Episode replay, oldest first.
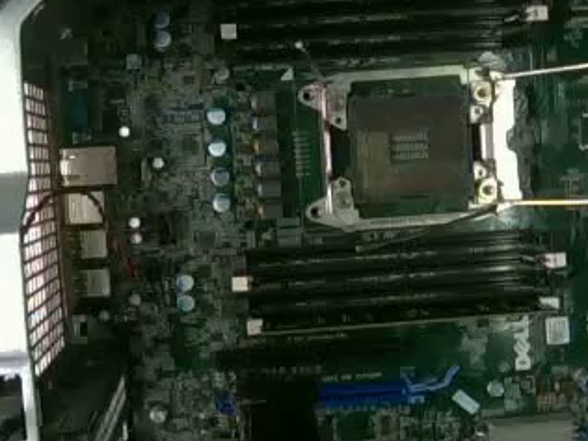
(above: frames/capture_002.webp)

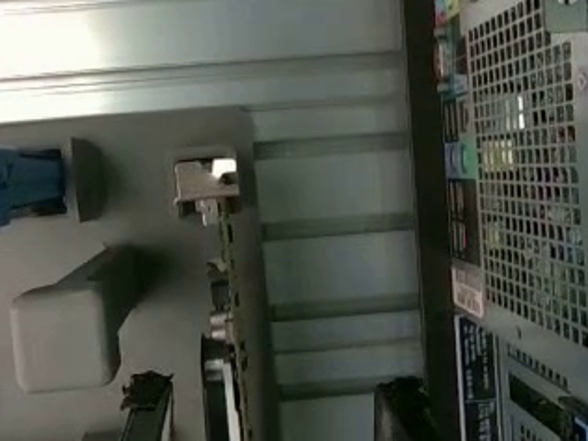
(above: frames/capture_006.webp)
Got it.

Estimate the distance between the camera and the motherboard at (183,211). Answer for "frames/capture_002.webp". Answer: 34.8 centimetres
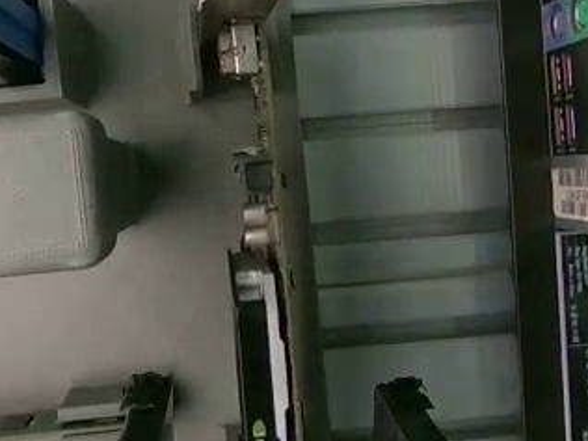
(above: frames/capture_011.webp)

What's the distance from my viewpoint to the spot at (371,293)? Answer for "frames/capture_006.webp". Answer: 36.4 centimetres
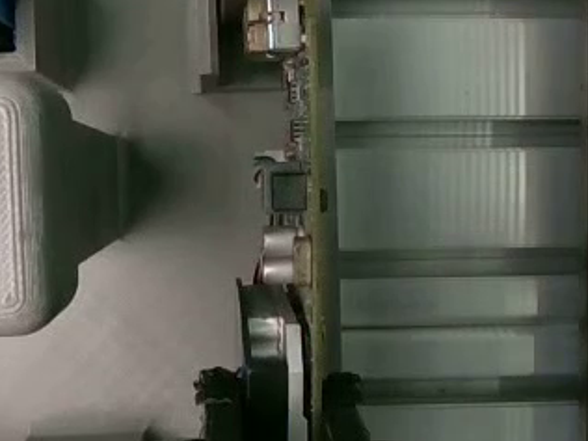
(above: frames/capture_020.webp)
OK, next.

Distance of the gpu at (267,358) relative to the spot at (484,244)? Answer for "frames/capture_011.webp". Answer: 12.0 centimetres
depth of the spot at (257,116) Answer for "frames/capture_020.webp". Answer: 21.7 centimetres
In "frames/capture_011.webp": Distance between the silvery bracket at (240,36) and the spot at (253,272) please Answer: 6.4 centimetres
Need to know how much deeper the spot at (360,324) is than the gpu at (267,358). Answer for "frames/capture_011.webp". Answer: 8.5 centimetres
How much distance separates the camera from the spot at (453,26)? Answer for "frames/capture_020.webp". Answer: 22.4 centimetres
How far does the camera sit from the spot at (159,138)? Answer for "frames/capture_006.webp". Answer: 34.6 centimetres
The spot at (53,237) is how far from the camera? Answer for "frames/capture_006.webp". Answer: 34.3 centimetres
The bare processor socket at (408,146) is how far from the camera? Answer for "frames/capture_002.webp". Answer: 35.4 centimetres
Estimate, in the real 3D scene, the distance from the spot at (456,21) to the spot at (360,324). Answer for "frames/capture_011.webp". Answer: 12.0 centimetres
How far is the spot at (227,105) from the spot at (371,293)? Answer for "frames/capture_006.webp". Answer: 11.5 centimetres
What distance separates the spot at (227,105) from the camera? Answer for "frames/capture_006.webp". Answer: 35.0 centimetres
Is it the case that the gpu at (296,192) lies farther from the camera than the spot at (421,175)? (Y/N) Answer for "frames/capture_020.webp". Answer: N
